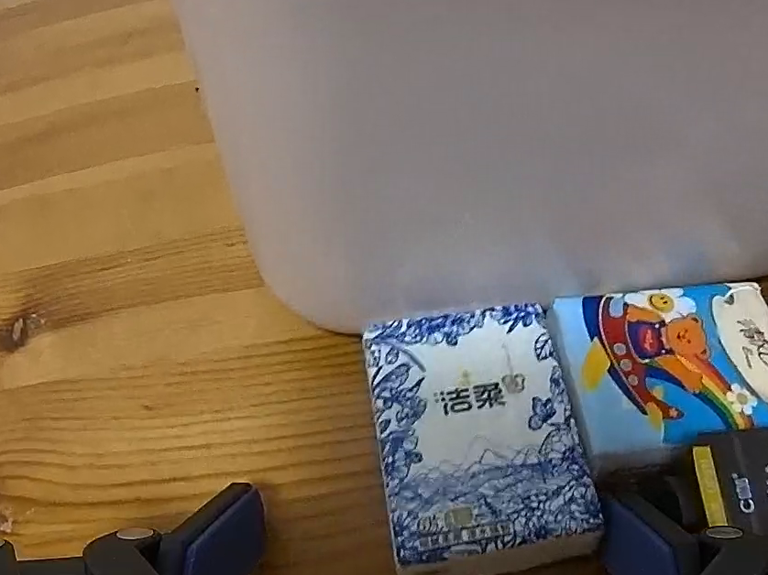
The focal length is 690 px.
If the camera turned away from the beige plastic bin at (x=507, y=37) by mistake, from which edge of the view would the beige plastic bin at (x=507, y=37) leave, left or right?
right
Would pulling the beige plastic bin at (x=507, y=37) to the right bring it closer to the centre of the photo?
no
